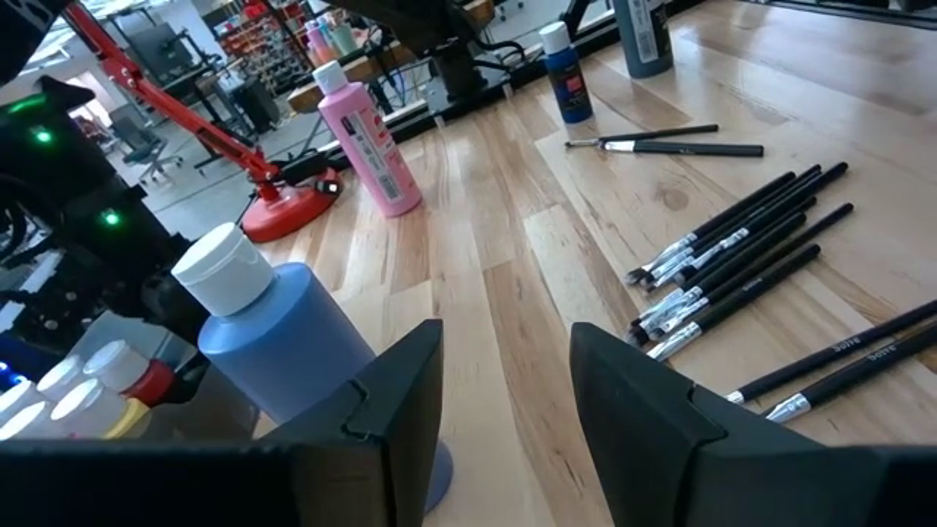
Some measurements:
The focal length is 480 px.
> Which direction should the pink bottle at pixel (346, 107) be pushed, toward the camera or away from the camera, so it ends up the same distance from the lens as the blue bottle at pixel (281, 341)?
Toward the camera
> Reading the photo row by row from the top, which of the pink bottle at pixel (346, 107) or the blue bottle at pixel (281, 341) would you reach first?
The pink bottle
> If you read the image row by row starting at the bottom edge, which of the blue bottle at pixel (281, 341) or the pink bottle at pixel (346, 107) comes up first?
The blue bottle
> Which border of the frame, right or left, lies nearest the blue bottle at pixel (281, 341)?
Left
